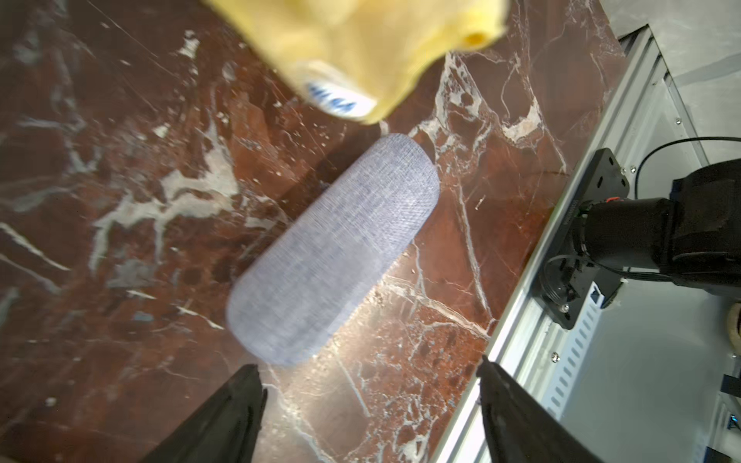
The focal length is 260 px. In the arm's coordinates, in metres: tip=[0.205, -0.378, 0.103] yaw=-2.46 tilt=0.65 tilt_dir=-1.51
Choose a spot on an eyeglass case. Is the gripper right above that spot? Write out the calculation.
Eyeglass case: at (332, 247)
Where the gripper would land: (326, 327)
Error right in the image ≈ 0.003 m
Error up in the image ≈ 0.043 m
Image right, in the arm's axes = (cos(yaw), sin(yaw)) = (cos(-2.46), sin(-2.46)) = (-0.777, -0.630)
Image up, in the arm's axes = (-sin(yaw), cos(yaw)) = (0.630, -0.777)
Move = error right · image right + error up · image up = 0.003 · (-0.777, -0.630) + 0.043 · (0.630, -0.777) = (0.025, -0.035) m
Target = tip + move = (0.205, -0.378) + (0.025, -0.035) = (0.230, -0.413) m
Distance to move = √(0.025² + (-0.035)²) = 0.043 m
Lined up (within 0.02 m)? 0.043 ≥ 0.02, so no
